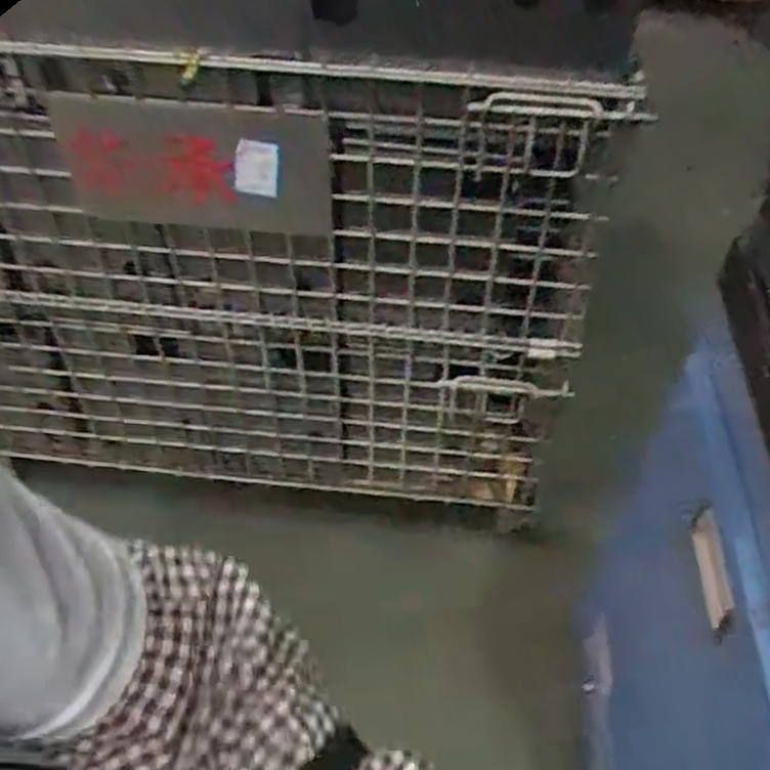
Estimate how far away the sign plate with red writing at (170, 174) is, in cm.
86.8
